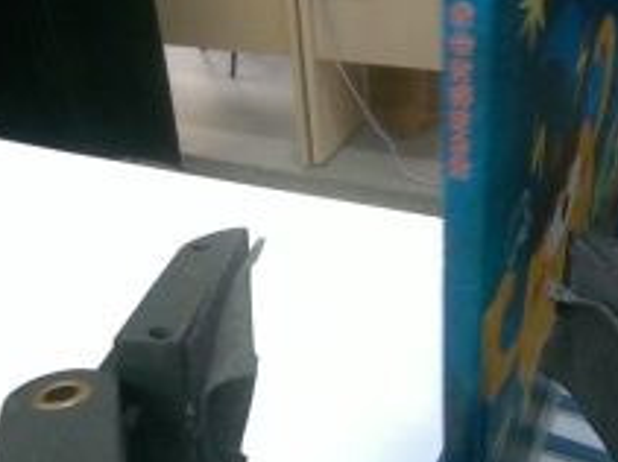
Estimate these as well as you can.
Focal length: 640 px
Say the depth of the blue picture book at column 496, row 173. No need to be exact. 111 millimeters
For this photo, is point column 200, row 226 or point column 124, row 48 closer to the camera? point column 200, row 226
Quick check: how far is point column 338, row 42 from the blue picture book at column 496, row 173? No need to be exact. 1649 millimeters
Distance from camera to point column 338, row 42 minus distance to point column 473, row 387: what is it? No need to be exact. 1555 millimeters
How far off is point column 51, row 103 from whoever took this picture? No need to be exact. 1521 millimeters
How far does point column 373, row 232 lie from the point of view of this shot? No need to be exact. 410 millimeters
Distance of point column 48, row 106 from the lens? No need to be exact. 1519 millimeters
